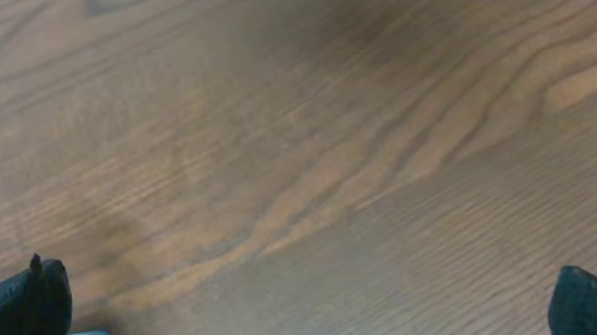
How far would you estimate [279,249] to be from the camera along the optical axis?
34.6 cm

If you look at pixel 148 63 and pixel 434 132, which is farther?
pixel 148 63

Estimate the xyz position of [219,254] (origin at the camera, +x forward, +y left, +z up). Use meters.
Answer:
(0.354, 0.056, -0.062)

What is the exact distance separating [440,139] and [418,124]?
1.9 centimetres

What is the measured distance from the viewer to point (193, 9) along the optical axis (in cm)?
39.7

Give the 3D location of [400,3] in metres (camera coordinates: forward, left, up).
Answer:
(0.363, -0.079, 0.126)

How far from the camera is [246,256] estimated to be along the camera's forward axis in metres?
0.349

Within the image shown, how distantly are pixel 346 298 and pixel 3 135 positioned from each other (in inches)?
12.22

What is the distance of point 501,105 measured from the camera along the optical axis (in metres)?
0.334

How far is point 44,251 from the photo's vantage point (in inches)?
14.97

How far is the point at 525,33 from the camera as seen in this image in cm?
34.0

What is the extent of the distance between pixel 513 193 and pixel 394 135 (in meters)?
0.089

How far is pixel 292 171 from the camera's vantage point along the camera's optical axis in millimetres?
354

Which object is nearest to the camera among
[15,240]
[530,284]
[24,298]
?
[24,298]

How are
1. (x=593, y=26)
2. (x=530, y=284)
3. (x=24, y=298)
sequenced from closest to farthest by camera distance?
(x=24, y=298)
(x=530, y=284)
(x=593, y=26)

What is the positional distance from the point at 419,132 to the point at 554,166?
9.1cm

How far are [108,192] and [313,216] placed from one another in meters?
0.161

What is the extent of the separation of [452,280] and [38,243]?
0.307 metres

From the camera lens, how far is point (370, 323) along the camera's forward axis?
12.80 inches

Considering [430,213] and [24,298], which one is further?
[430,213]

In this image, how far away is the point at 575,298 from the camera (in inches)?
3.49

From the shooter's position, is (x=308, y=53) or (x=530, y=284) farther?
(x=308, y=53)

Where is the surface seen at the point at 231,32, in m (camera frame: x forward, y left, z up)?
(0.387, 0.054, 0.110)
